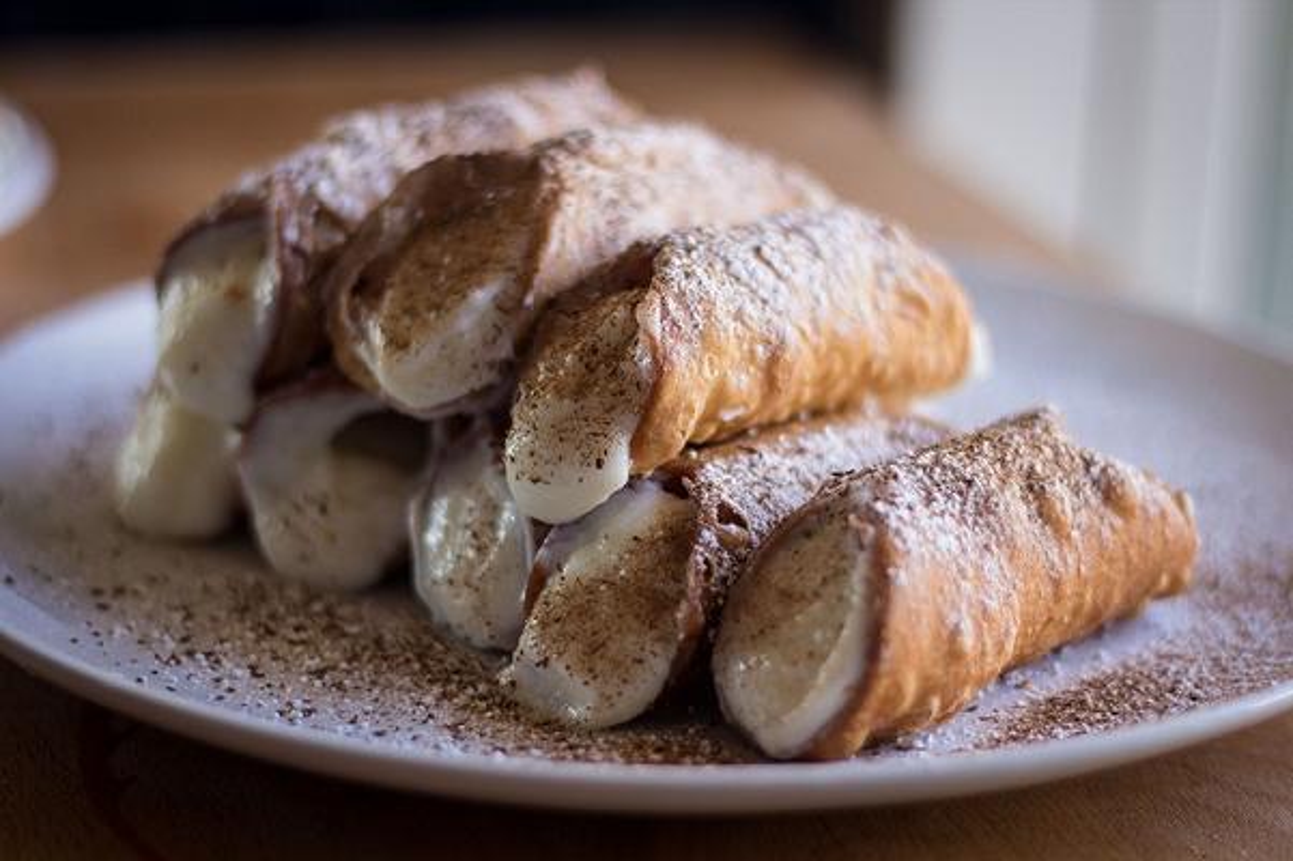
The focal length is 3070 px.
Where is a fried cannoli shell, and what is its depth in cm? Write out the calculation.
Pixel: (547, 222)
Edges: (328, 291), (801, 171)
Size in pixels = sqrt((801 - 328)**2 + (291 - 171)**2) = 488 px
Physical size ~ 8.5 cm
Distance from the camera = focal length * physical size / size in pixels = 3070 * 8.5 / 488 = 53.5 cm
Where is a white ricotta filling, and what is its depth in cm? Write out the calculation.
Pixel: (797, 636)
Edges: (762, 750), (840, 498)
Size in pixels = sqrt((840 - 762)**2 + (750 - 498)**2) = 264 px
Physical size ~ 4.0 cm
Distance from the camera = focal length * physical size / size in pixels = 3070 * 4.0 / 264 = 46.5 cm
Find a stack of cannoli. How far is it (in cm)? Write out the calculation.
Pixel: (624, 425)
Edges: (160, 270), (1175, 588)
Size in pixels = sqrt((1175 - 160)**2 + (588 - 270)**2) = 1064 px
Physical size ~ 17.9 cm
Distance from the camera = focal length * physical size / size in pixels = 3070 * 17.9 / 1064 = 51.6 cm
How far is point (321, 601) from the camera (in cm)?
54.0
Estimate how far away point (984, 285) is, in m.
0.690
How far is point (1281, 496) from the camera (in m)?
0.581
